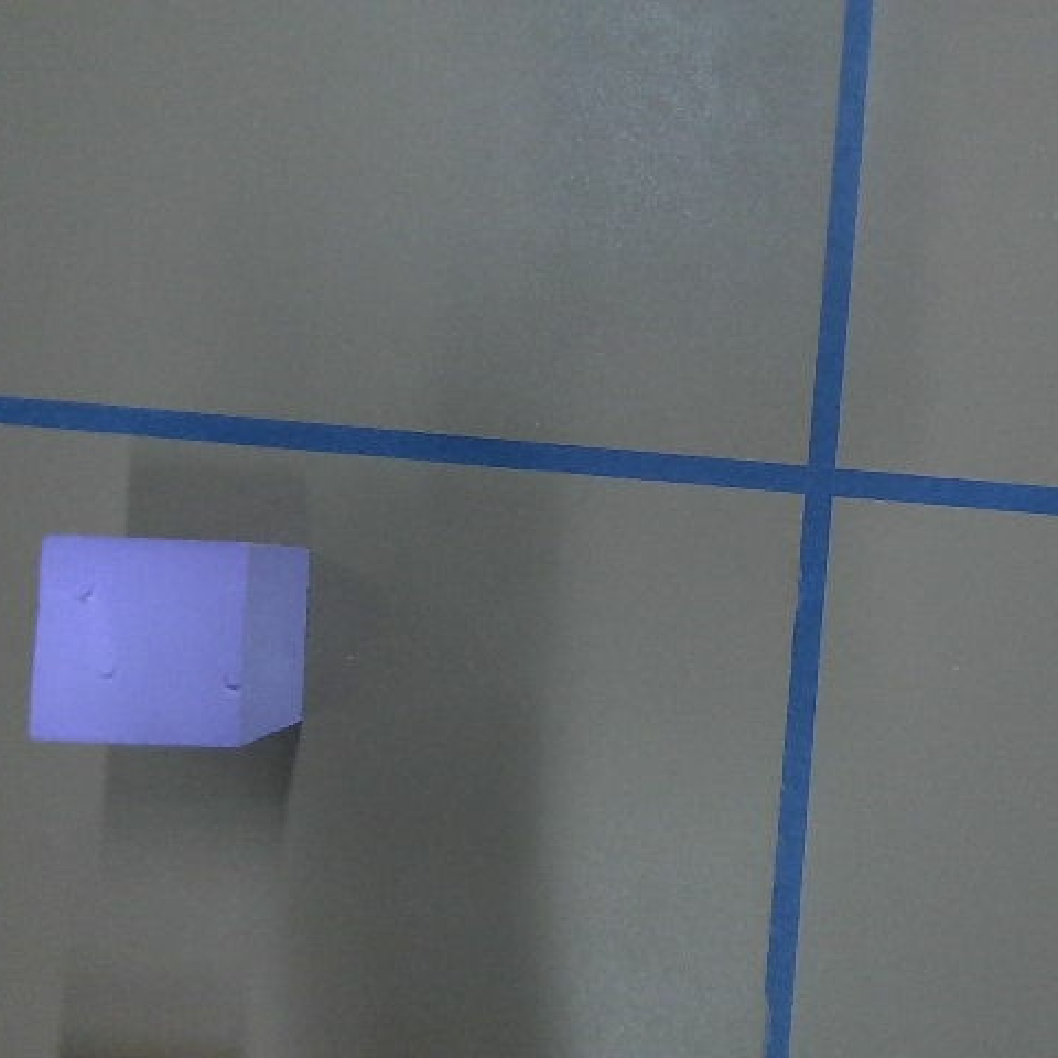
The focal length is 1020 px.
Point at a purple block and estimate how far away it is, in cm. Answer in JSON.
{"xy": [168, 644], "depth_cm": 29.9}
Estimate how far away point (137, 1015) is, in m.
0.35
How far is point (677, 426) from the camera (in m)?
0.36
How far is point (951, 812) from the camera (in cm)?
36.0
